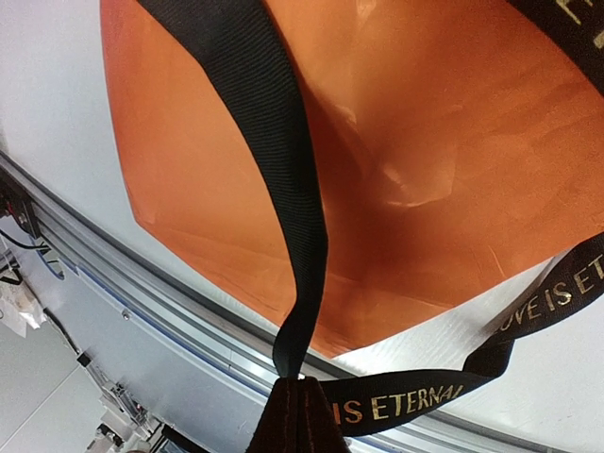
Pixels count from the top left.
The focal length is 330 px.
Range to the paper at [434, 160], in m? 0.076 m
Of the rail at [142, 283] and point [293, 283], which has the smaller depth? Point [293, 283]
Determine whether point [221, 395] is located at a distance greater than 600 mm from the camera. No
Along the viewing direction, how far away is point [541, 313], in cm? 11.3 cm
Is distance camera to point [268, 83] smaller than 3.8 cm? No
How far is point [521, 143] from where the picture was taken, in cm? 6.5 cm
